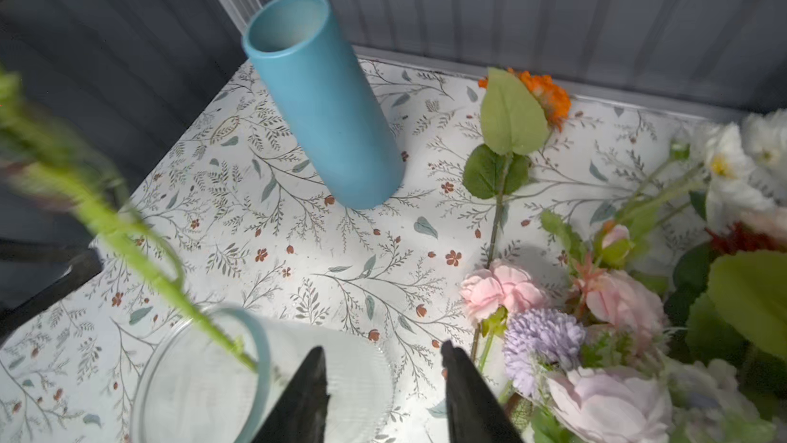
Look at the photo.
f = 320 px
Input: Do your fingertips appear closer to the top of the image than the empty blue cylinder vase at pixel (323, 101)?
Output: no
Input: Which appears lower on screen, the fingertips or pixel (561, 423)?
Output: pixel (561, 423)
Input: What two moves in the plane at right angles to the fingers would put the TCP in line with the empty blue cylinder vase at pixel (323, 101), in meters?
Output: 0.048 meters to the left / 0.025 meters up
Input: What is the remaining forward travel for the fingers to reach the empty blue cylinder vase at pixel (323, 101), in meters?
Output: 0.195 meters
